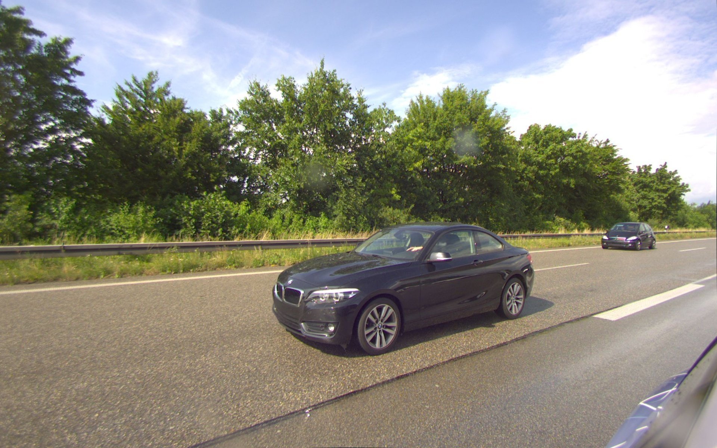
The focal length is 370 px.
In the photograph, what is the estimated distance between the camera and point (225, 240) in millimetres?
13961

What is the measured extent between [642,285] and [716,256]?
12.2 meters

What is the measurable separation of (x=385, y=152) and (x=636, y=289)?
16.6m

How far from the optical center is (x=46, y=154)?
11929 mm

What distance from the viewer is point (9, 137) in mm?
11686

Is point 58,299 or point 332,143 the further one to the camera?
point 332,143

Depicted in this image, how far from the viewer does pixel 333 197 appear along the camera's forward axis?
17.9 metres

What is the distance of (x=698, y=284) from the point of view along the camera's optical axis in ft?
29.3

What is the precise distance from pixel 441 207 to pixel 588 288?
15.4 metres

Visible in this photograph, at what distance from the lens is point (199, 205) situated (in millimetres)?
16862

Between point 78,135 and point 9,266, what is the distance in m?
6.23

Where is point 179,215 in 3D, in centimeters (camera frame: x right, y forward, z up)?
(-664, 1411, 17)

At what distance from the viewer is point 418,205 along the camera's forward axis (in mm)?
25367

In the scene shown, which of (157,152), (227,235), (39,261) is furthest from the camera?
(157,152)

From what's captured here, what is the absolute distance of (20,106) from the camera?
11.2 m

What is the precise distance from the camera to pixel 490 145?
23.3m

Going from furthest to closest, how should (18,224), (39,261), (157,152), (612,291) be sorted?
(157,152) → (18,224) → (39,261) → (612,291)

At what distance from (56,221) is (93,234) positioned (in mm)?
981

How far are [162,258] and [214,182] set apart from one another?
8528 mm

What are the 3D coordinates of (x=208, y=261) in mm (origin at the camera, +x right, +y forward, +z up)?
(-4341, 11079, -1216)

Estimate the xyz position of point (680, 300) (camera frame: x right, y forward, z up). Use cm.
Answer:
(624, 706, -148)

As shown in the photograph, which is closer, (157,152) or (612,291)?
(612,291)

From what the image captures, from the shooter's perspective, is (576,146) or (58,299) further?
(576,146)
